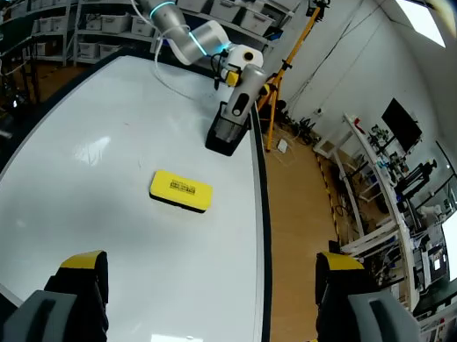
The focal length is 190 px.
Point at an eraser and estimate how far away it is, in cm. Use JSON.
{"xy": [181, 191], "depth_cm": 33.0}
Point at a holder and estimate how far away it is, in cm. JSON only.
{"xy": [225, 131], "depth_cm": 40.2}
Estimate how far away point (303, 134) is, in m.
2.480
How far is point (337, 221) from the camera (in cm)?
170.7
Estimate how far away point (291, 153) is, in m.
2.087
